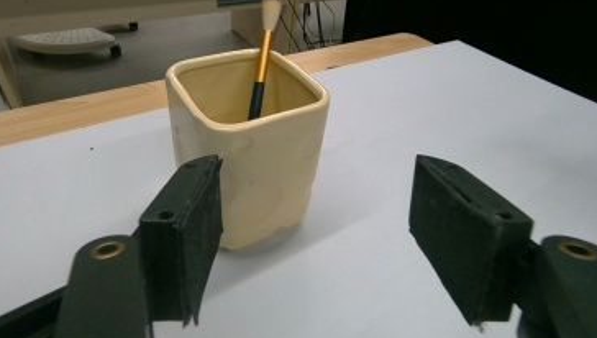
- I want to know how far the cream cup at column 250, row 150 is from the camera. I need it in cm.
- It's about 19 cm away.
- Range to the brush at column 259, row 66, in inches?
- It's roughly 9 in from the lens.
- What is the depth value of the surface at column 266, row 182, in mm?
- About 211 mm.
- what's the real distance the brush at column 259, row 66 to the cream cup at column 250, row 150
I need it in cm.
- I get 8 cm.
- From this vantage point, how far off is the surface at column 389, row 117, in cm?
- Roughly 41 cm.
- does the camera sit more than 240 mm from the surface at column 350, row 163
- Yes.
